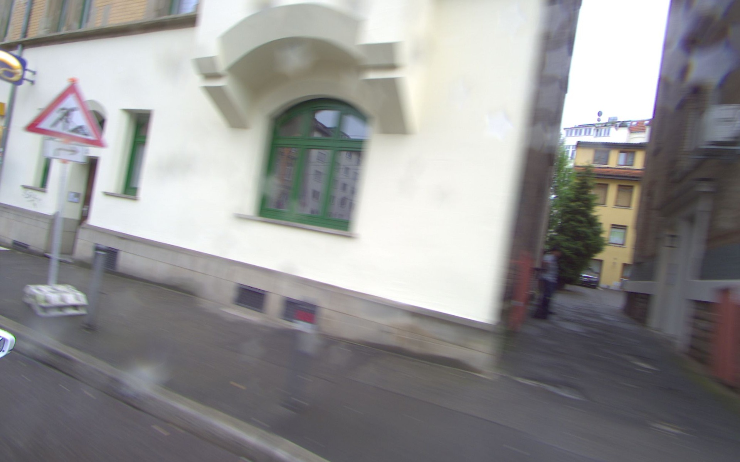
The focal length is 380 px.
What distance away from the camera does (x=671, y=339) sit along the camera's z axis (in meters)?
8.02

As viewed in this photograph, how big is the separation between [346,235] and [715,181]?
7039 mm

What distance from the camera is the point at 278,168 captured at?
22.3 ft

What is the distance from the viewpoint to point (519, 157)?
181 inches

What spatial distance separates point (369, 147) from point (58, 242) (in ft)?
26.9

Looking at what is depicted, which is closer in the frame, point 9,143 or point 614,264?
point 9,143

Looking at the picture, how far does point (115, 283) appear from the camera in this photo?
6856 millimetres

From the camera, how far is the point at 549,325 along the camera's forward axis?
320 inches

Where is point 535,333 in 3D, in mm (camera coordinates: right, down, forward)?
(3006, 1623, 6964)

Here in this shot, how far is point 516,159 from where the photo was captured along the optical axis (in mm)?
4493

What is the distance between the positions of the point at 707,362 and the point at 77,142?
9839 millimetres

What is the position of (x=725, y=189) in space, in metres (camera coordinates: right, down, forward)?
(6.17, -0.87, 6.63)

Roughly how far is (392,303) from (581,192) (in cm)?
1864

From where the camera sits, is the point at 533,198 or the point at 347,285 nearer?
the point at 347,285

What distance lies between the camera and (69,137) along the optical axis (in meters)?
4.80

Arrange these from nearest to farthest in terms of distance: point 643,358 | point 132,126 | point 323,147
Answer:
1. point 323,147
2. point 643,358
3. point 132,126

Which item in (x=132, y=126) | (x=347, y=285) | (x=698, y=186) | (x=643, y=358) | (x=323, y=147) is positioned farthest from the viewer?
(x=132, y=126)

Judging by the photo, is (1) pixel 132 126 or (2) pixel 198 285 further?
(1) pixel 132 126

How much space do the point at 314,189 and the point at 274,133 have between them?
3.70 ft

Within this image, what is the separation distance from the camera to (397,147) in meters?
5.17

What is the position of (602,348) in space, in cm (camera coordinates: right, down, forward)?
(402, 180, 664)

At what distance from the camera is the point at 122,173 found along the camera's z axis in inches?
320

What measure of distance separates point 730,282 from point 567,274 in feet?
46.2
